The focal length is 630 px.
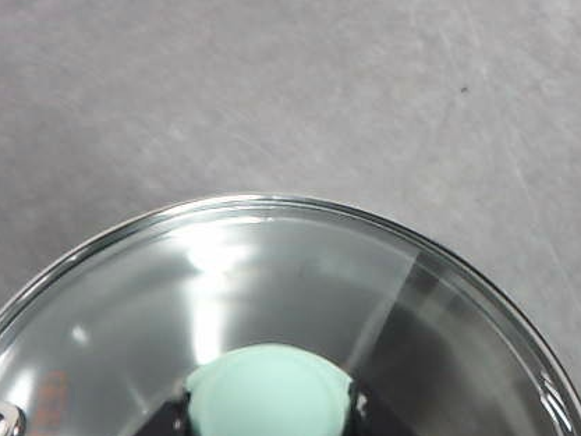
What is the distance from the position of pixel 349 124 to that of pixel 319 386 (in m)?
0.305

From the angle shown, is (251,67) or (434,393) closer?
(434,393)

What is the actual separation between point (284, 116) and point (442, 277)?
245 millimetres

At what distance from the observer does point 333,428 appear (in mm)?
109

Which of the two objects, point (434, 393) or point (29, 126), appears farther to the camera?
point (29, 126)

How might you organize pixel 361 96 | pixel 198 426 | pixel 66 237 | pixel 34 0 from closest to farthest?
pixel 198 426
pixel 66 237
pixel 361 96
pixel 34 0

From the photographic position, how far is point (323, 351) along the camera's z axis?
7.00 inches

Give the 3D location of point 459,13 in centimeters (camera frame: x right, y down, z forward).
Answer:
(12.1, -14.7, 47.0)

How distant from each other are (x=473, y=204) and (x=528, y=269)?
0.162ft

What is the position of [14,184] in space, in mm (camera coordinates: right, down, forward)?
(-158, -19, 362)

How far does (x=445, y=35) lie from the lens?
45.6 centimetres

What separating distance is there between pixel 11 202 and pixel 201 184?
107 millimetres

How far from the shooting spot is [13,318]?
16.0cm

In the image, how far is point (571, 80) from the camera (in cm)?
43.9

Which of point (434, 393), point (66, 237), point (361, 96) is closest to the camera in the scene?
point (434, 393)

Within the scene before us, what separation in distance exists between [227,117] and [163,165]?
5.4 cm

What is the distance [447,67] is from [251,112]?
139 millimetres

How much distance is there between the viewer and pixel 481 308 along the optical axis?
175 mm

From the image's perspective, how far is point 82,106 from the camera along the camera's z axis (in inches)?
15.66

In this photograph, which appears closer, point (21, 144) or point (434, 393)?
point (434, 393)

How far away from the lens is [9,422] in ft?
0.491

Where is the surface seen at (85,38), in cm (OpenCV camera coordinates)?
(-13.8, -12.1, 43.1)

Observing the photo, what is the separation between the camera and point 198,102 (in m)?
0.406
